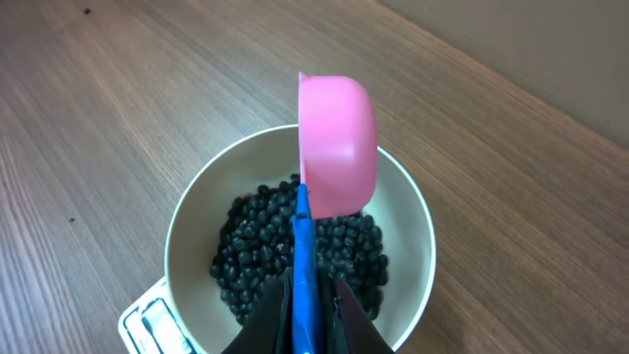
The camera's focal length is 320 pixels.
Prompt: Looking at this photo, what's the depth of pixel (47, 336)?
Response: Looks like 0.279 m.

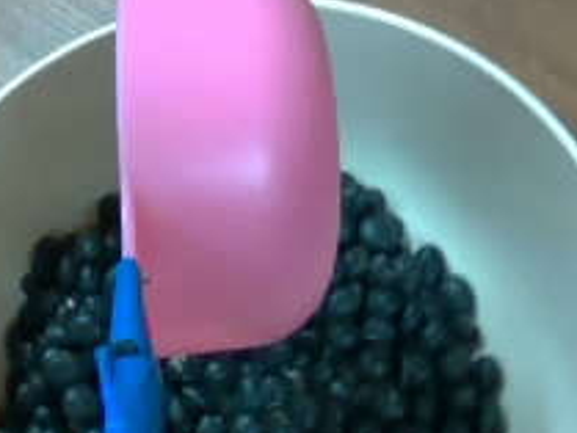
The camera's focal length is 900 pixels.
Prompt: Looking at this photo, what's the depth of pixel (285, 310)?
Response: Looks like 0.140 m.

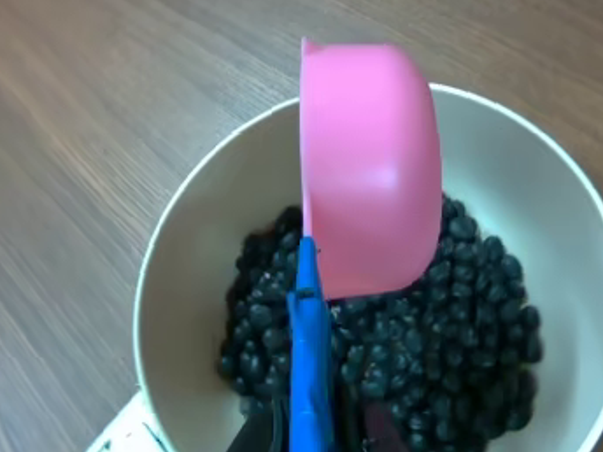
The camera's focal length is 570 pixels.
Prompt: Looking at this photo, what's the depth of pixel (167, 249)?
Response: Looks like 0.226 m.

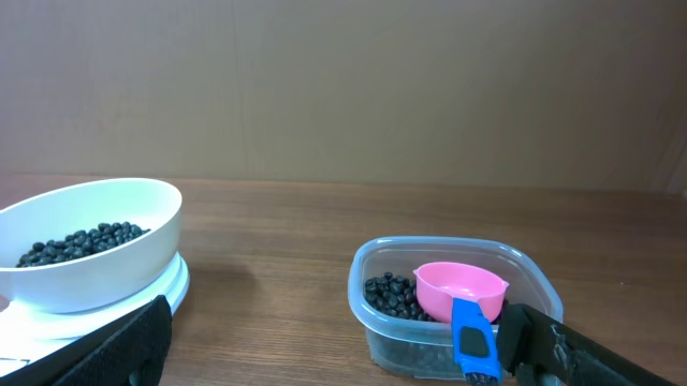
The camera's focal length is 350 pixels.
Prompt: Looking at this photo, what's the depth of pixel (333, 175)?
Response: Looks like 0.635 m.

